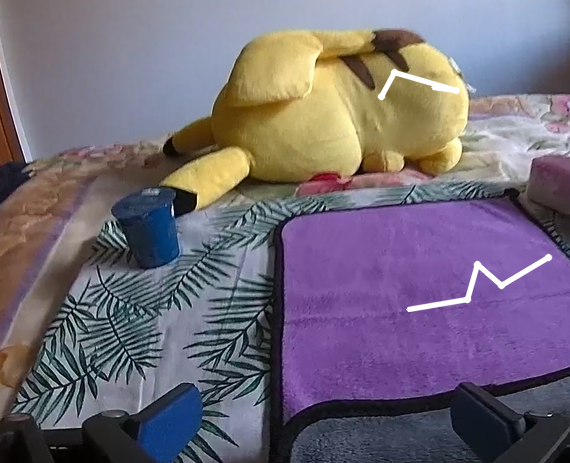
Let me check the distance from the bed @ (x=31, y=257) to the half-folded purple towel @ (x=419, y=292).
About 44.8 centimeters
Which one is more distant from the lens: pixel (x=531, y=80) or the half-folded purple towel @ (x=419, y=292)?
Pixel (x=531, y=80)
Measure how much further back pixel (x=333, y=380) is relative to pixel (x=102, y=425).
About 17.7 centimeters
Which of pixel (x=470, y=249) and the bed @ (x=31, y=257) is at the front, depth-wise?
Pixel (x=470, y=249)
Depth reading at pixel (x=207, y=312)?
About 35.0 centimeters
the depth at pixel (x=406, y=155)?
About 60.9 centimeters
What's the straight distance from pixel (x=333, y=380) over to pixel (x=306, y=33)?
About 48.3 centimeters
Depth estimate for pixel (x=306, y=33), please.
About 57.0 centimeters
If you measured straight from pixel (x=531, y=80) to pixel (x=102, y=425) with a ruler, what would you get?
About 183.2 centimeters
